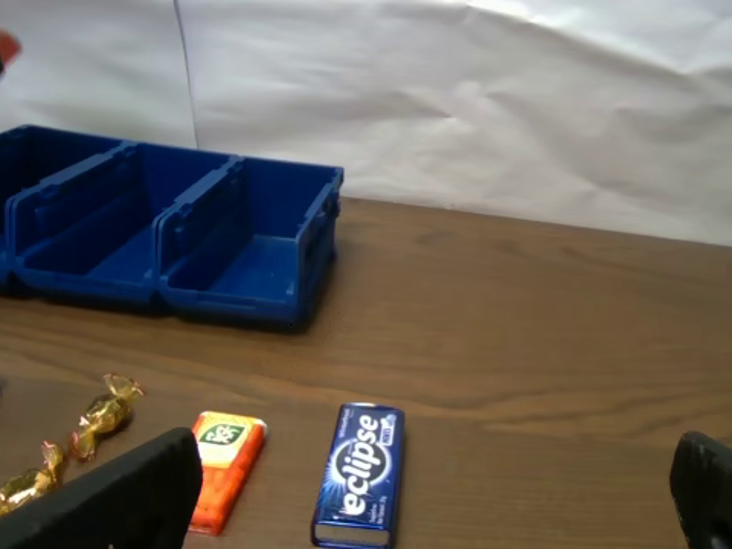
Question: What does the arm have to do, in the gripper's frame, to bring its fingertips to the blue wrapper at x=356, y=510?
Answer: Move the gripper 1.6 in to the left, 5.3 in down and 3.2 in forward.

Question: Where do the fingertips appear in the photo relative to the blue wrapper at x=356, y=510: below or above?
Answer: The fingertips appear above the blue wrapper at x=356, y=510 in the photo.

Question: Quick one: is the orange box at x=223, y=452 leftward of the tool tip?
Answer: yep

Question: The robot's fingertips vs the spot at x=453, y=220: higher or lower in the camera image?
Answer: In the camera image, the robot's fingertips appear lower than the spot at x=453, y=220.

